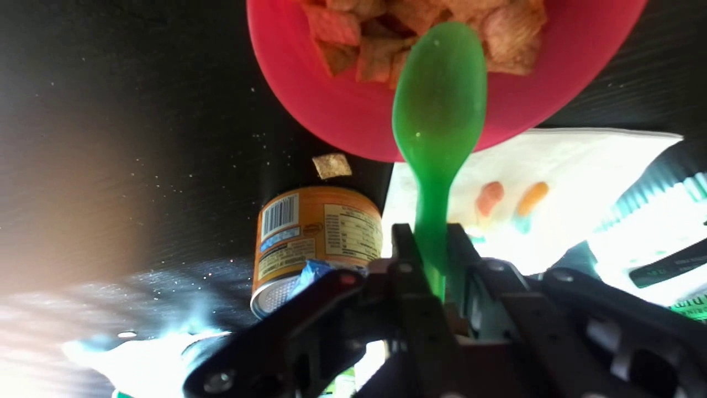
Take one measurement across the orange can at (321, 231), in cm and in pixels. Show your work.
True span ≈ 8.4 cm
Edge pixels: (253, 264), (375, 205)
Apparent span = √((375 - 253)² + (264 - 205)²) = 136 px
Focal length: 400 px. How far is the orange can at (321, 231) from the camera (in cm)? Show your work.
Distance = focal length × true span / apparent span = 400 × 8.4 / 136 = 24.7 cm
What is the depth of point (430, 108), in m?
0.136
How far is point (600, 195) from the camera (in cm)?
27.9
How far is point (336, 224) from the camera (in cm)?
23.5
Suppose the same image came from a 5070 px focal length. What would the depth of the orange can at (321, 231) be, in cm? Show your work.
Distance = focal length × true span / apparent span = 5070 × 8.4 / 136 = 313.1 cm
